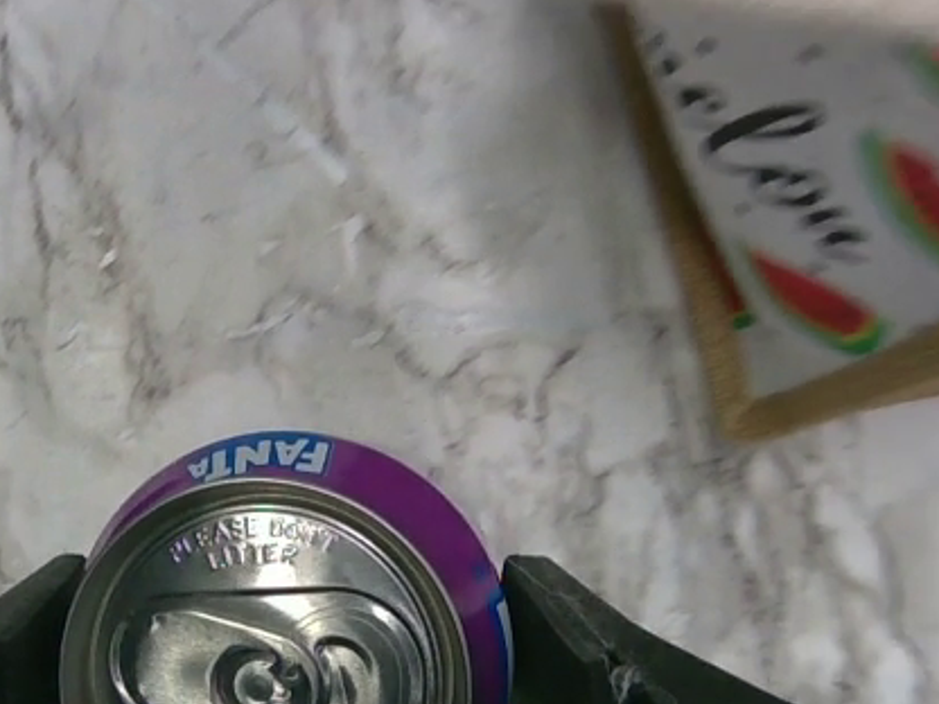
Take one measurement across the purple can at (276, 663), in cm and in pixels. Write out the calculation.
Real size ≈ 5.8 cm
Opposite edges: (62, 663), (511, 663)
Apparent size = 511 - 62 = 449 px
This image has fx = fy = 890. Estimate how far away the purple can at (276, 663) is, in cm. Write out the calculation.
Depth = focal length * real size / apparent size = 890 * 5.8 / 449 = 11.5 cm
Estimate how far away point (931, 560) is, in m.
0.276
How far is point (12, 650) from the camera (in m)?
0.103
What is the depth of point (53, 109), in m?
0.279
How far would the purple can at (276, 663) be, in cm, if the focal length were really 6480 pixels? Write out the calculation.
Depth = focal length * real size / apparent size = 6480 * 5.8 / 449 = 83.7 cm
